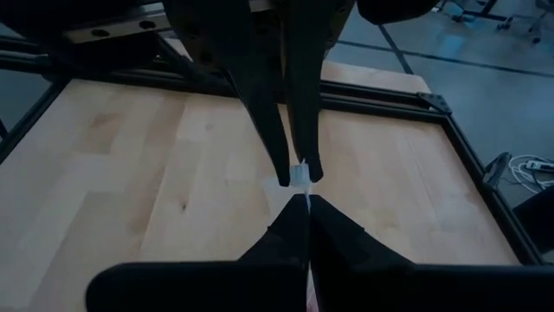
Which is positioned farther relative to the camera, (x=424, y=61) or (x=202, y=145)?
(x=424, y=61)

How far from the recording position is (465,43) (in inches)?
122.30

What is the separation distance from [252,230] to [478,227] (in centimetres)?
34.7

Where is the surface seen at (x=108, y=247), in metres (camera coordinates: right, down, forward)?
(-0.194, 0.102, 0.315)

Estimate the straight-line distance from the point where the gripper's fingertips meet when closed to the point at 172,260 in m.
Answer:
0.266

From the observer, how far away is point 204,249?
33.3 cm

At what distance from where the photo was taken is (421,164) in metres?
0.500

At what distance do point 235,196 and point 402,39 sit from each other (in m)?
3.106

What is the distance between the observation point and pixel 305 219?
80 mm

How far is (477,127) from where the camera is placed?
2072mm

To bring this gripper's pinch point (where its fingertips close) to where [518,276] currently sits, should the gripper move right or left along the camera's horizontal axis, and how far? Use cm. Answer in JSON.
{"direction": "right", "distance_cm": 1.9}

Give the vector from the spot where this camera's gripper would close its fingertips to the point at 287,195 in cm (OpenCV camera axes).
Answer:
(0.1, 3.6, 29.5)

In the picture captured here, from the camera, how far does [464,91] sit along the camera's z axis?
7.880 ft

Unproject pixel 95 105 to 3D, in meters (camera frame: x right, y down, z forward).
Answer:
(-0.299, -0.085, 0.453)

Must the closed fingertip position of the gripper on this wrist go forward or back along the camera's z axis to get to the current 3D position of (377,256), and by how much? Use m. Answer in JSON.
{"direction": "back", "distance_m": 0.049}

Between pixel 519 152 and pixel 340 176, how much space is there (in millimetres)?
2213

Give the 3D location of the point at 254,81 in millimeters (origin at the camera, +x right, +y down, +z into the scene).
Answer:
(-10, -31, 113)

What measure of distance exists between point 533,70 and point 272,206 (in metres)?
3.840

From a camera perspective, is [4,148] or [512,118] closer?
[4,148]

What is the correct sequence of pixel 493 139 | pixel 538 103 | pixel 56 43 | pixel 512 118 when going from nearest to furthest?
pixel 56 43, pixel 493 139, pixel 512 118, pixel 538 103

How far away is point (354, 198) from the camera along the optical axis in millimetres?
422

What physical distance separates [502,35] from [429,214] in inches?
169.20

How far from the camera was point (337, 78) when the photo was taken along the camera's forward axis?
624 millimetres

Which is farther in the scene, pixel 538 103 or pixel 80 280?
pixel 538 103

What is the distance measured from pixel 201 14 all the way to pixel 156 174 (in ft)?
1.086

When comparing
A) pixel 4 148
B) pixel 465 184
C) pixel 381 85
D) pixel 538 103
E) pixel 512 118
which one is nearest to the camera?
pixel 4 148

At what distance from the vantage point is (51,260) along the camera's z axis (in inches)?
11.68
